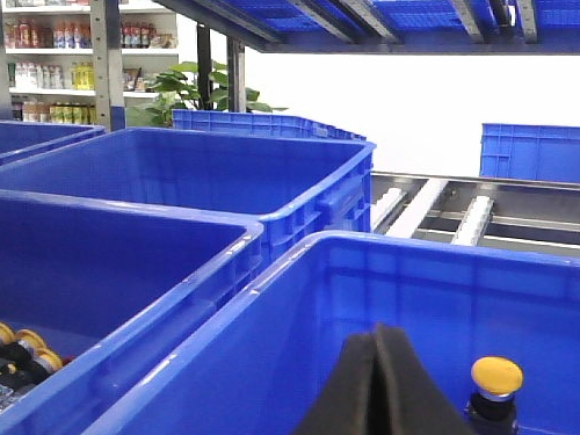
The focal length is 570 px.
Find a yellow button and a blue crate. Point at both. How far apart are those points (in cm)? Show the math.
Yellow button: at (495, 375), depth ≈ 43.8 cm
Blue crate: at (565, 154), depth ≈ 145.4 cm
Offset in the image plane ≈ 49.6 cm
Depth offset = 145.4 - 43.8 = 101.6 cm
Total distance = √(offset in the image plane² + depth offset²) = √(49.6² + 101.6²) = 113.1 cm
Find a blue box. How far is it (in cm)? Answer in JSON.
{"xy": [186, 167], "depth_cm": 89.9}
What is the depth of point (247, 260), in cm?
49.2
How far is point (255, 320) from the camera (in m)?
0.394
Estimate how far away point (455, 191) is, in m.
1.157
